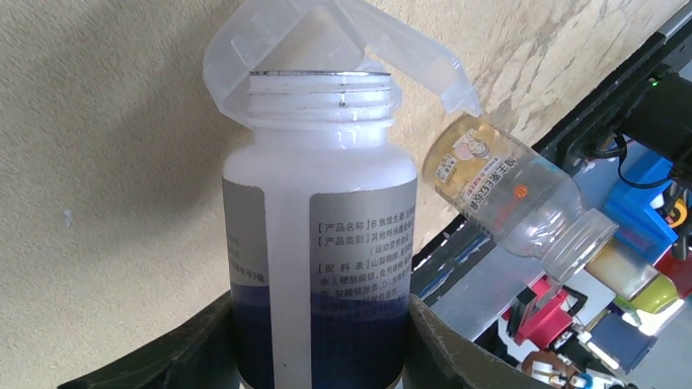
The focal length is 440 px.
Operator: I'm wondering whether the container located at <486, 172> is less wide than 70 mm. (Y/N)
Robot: Y
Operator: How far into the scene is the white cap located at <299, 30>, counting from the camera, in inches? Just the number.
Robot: 5.3
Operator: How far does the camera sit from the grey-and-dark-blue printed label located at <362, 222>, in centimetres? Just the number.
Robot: 9.8
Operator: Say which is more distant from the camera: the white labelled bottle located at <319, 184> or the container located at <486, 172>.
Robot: container
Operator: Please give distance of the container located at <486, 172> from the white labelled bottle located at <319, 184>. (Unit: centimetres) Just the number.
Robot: 15.3
